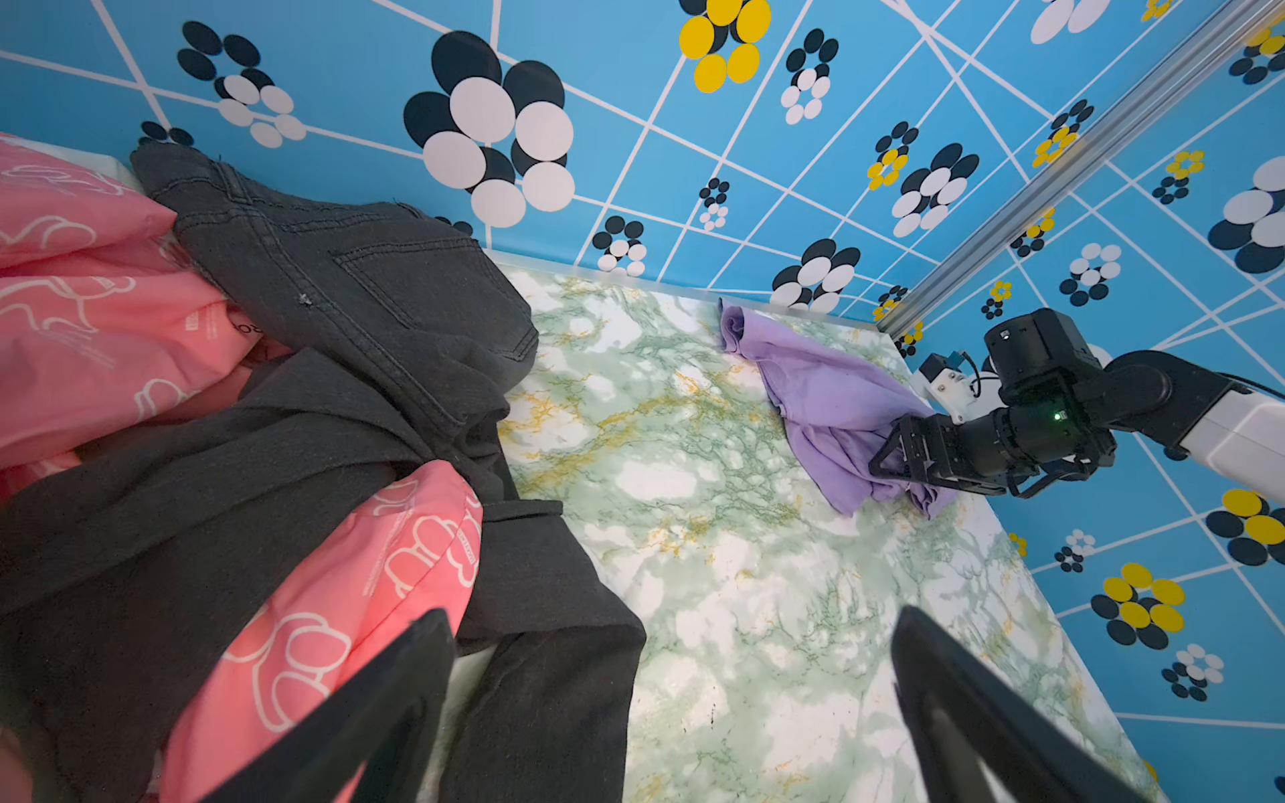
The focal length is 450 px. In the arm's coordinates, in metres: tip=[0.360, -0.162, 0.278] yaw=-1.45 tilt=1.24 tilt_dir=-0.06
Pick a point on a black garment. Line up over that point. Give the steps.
Black garment: pixel (149, 545)
Spot straight below the gripper: (472, 745)
Offset right in the image: about -0.150 m
Offset up in the image: about 0.049 m
Image right, in the arm's axes = (cos(yaw), sin(yaw)) = (cos(-1.45), sin(-1.45)) = (0.121, -0.993)
Image up, in the arm's axes = (-sin(yaw), cos(yaw)) = (0.993, 0.121)
Move = offset right * image right + offset up * image up = -0.150 * (0.121, -0.993) + 0.049 * (0.993, 0.121) = (0.031, 0.155) m
New position = tip + move = (0.360, -0.162) + (0.031, 0.155) = (0.391, -0.007) m
Distance to move = sqrt(0.031^2 + 0.155^2) = 0.158 m
Lined up before moving (within 0.02 m)? 0.158 >= 0.02, so no
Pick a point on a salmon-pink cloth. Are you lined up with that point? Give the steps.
Salmon-pink cloth: pixel (395, 567)
Spot straight below the gripper: (472, 745)
Offset right in the image: about -0.064 m
Offset up in the image: about 0.054 m
Image right, in the arm's axes = (cos(yaw), sin(yaw)) = (cos(-1.45), sin(-1.45)) = (0.121, -0.993)
Image up, in the arm's axes = (-sin(yaw), cos(yaw)) = (0.993, 0.121)
Move = offset right * image right + offset up * image up = -0.064 * (0.121, -0.993) + 0.054 * (0.993, 0.121) = (0.046, 0.070) m
New position = tip + move = (0.360, -0.162) + (0.046, 0.070) = (0.406, -0.092) m
Distance to move = sqrt(0.046^2 + 0.070^2) = 0.084 m
Lined up (within 0.02 m)? 0.084 >= 0.02, so no
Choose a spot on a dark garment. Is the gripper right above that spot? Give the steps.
Dark garment: pixel (368, 282)
Spot straight below the gripper: (472, 745)
Offset right in the image: about -0.151 m
Offset up in the image: about 0.250 m
Image right, in the arm's axes = (cos(yaw), sin(yaw)) = (cos(-1.45), sin(-1.45)) = (0.121, -0.993)
Image up, in the arm's axes = (-sin(yaw), cos(yaw)) = (0.993, 0.121)
Move = offset right * image right + offset up * image up = -0.151 * (0.121, -0.993) + 0.250 * (0.993, 0.121) = (0.230, 0.180) m
New position = tip + move = (0.360, -0.162) + (0.230, 0.180) = (0.590, 0.018) m
Distance to move = sqrt(0.230^2 + 0.180^2) = 0.292 m
Lined up (within 0.02 m)? 0.292 >= 0.02, so no
